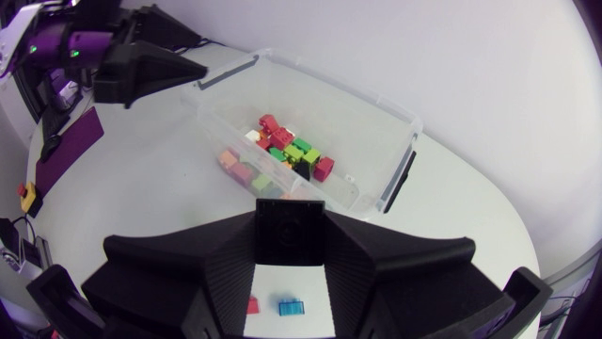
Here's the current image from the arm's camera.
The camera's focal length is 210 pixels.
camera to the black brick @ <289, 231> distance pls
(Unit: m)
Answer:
0.092 m
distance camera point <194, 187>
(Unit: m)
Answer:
0.358 m
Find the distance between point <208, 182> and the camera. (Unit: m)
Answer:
0.367 m
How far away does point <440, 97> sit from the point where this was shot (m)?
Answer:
0.419 m
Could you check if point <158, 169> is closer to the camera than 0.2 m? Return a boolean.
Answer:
false
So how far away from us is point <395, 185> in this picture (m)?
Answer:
0.188 m
